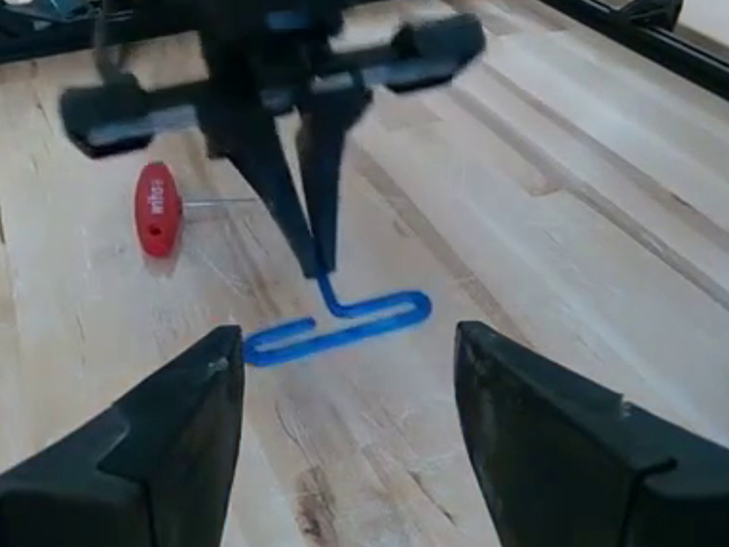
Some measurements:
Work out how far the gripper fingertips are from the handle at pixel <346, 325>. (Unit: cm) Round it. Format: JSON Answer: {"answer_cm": 20}
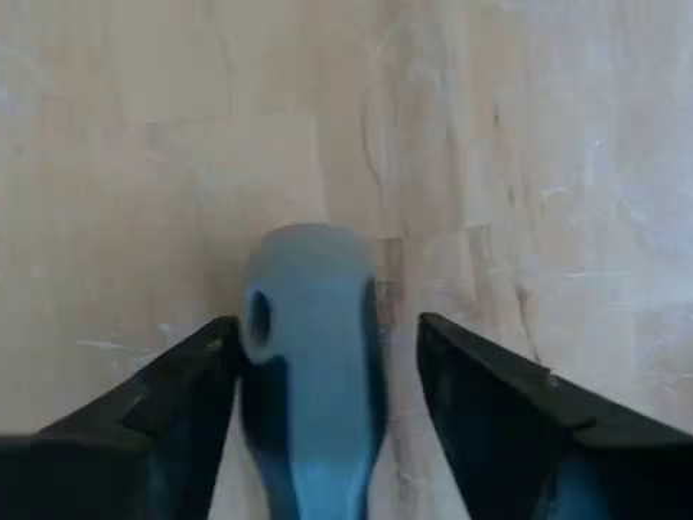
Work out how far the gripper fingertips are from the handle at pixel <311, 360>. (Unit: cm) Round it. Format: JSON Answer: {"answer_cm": 2}
